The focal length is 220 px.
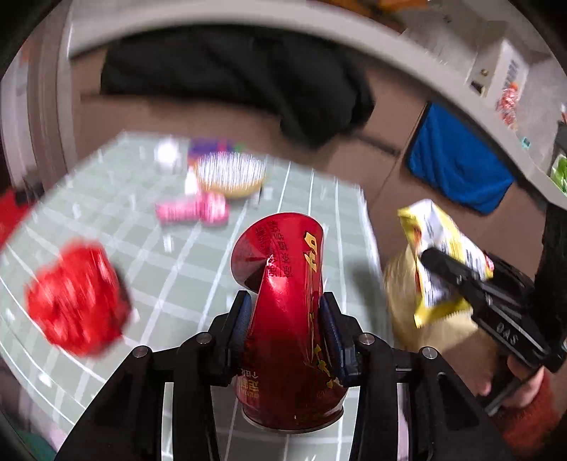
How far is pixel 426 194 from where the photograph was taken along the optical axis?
42.5 cm

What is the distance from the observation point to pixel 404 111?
0.316 meters

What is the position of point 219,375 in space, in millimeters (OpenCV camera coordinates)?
(-22, 47, 62)

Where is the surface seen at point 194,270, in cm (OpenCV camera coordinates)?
(-9.8, 3.3, 22.0)

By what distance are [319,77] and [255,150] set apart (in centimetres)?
20.0

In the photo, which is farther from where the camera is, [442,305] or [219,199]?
[219,199]

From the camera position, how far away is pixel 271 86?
315 millimetres

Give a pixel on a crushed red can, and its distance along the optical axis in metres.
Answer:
[284,284], 0.098 metres

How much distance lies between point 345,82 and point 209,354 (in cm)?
39.8

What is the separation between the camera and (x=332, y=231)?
1.066 feet

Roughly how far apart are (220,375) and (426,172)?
49.6cm

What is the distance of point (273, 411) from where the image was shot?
7.3 cm

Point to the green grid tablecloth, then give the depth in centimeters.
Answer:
[198,227], 26.3 centimeters

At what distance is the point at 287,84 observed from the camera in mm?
310

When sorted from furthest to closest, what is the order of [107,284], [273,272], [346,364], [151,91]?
[151,91] → [107,284] → [273,272] → [346,364]

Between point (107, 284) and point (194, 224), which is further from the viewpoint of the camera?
point (194, 224)

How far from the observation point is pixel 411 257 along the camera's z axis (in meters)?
0.335

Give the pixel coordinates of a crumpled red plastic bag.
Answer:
(76,301)

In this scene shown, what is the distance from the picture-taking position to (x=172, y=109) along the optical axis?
1.208 feet

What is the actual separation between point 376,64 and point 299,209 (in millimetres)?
307
